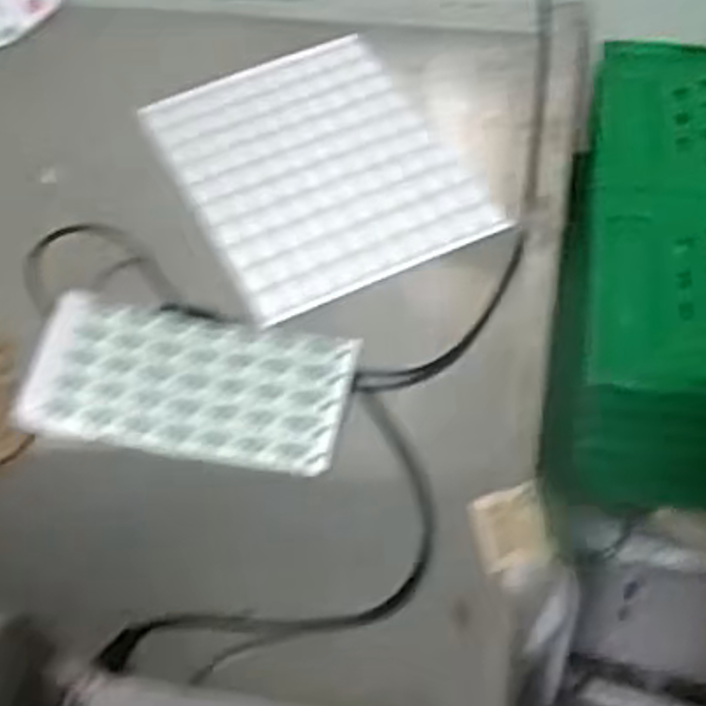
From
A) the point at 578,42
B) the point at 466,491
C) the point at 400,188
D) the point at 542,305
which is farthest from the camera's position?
the point at 578,42

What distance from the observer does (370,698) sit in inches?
24.99

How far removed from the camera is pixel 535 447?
68.9 centimetres

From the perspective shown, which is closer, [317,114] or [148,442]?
[148,442]

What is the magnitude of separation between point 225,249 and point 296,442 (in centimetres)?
19.0

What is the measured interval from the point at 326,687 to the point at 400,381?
0.227 metres

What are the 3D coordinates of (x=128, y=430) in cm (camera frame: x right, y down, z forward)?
(-15.1, 5.2, 74.9)

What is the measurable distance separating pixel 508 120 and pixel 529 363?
28.6cm

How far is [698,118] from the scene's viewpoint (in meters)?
0.940

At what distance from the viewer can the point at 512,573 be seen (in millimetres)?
628

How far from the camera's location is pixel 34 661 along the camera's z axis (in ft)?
1.657

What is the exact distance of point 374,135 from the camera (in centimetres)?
93.2

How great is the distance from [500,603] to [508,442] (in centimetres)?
11.7

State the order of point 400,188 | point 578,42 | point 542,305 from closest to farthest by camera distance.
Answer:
point 542,305, point 400,188, point 578,42

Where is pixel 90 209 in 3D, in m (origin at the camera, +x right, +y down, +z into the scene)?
(-0.229, -0.125, 0.975)

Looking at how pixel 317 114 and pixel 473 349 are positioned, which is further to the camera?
pixel 317 114

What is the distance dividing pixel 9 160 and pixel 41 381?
0.936 ft

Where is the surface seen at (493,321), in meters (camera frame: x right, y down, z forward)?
(0.100, -0.022, 0.788)

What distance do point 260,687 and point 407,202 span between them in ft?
1.328

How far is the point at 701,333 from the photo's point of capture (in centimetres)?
78.6

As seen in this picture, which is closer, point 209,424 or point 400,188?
point 209,424

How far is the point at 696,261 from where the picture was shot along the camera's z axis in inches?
33.05

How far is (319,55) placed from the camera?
3.256 ft
